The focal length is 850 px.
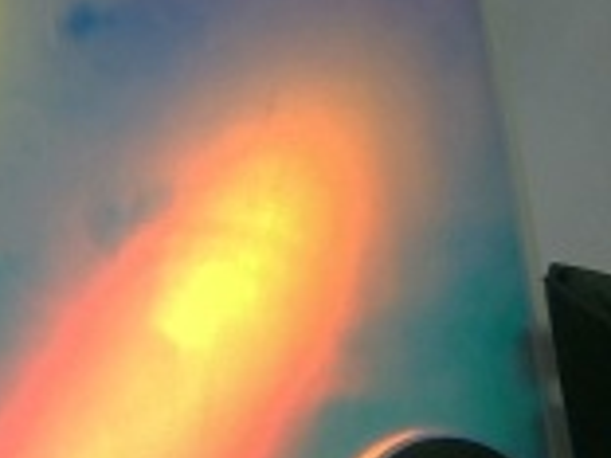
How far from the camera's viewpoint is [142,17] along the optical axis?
103mm

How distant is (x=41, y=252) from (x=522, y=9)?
22.6 centimetres

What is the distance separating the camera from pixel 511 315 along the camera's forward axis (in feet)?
0.292

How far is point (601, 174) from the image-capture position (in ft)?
0.854

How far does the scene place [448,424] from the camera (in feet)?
0.271

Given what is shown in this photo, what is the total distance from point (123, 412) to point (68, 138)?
0.033 metres

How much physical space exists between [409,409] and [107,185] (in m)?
0.039

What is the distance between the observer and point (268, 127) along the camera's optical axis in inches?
3.80

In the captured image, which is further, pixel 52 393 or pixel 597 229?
pixel 597 229

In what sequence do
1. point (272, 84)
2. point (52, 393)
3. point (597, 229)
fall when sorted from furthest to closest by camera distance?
point (597, 229)
point (272, 84)
point (52, 393)

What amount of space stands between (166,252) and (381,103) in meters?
0.030

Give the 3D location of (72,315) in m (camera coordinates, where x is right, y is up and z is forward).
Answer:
(-0.023, -0.009, 0.083)

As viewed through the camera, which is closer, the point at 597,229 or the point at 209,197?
the point at 209,197

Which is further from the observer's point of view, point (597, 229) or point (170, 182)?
point (597, 229)

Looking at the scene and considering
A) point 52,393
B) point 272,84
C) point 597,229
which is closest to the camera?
point 52,393

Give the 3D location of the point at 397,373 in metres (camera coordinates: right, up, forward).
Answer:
(0.008, -0.014, 0.084)

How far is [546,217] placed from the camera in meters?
0.253

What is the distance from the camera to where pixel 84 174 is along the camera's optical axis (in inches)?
3.59

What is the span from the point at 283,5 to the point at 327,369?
4.6cm

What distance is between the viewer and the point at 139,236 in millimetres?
88

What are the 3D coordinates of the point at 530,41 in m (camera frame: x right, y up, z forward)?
(0.065, 0.056, 0.276)

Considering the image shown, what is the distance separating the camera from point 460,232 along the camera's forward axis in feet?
0.304

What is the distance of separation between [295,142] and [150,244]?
0.066 ft
